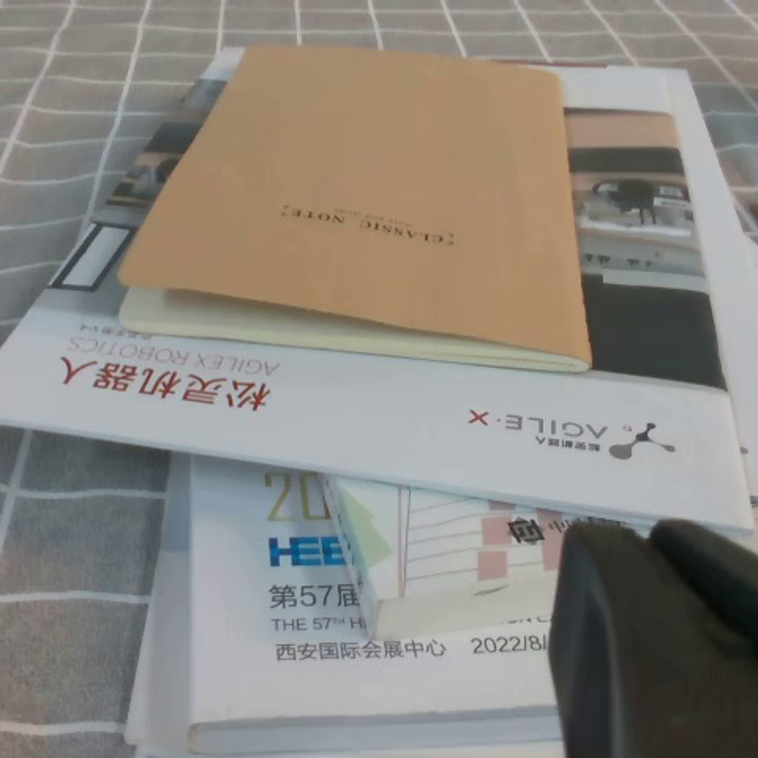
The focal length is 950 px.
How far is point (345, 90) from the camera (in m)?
0.407
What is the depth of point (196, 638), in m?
0.242
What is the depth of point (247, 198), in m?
0.339
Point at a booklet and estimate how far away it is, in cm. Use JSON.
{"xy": [289, 634], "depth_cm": 24.3}
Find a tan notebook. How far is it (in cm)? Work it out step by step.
Location: (370, 191)
Edges: (187, 153), (573, 217)
Size in the image = sqrt((573 - 187)^2 + (217 - 153)^2) = 391 px
True size ≈ 14.3 cm
Depth = focal length * true size / size in the image = 950 * 14.3 / 391 = 34.7 cm
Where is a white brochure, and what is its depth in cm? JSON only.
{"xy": [403, 427], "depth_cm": 27.2}
